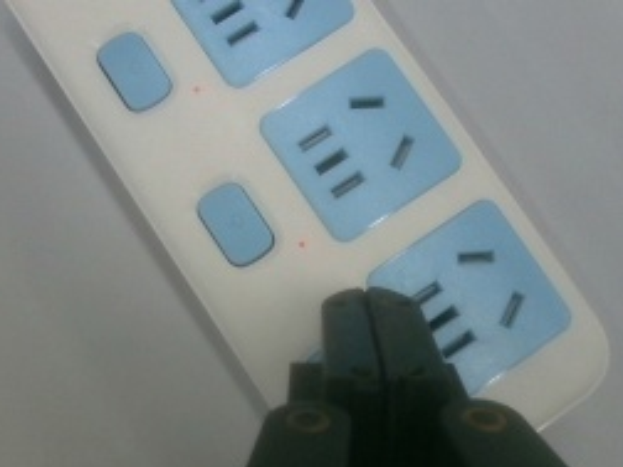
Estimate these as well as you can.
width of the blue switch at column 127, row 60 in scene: 1.1 centimetres
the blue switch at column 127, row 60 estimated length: 1.7 centimetres
